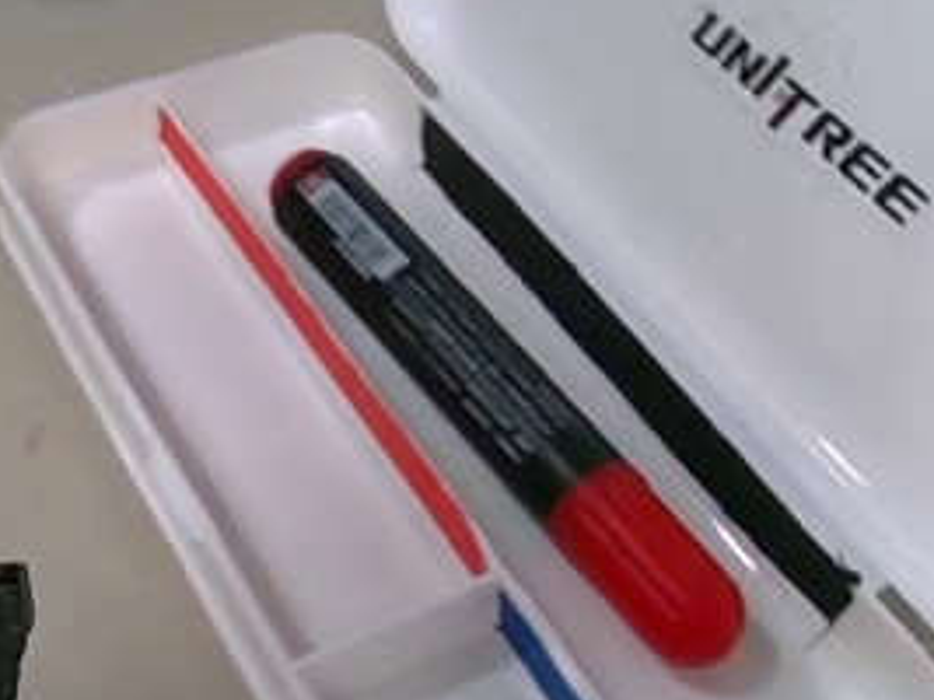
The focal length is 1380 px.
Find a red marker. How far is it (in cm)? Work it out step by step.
Location: (606, 519)
Endpoints: (470, 441), (544, 376)
Apparent span = sqrt((544 - 470)^2 + (441 - 376)^2) = 98 px
Physical span: about 1.6 cm
Distance from the camera = focal length * physical span / apparent span = 1380 * 1.6 / 98 = 22.5 cm
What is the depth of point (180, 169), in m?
0.266
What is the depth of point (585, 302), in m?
0.244
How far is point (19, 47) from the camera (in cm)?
30.2
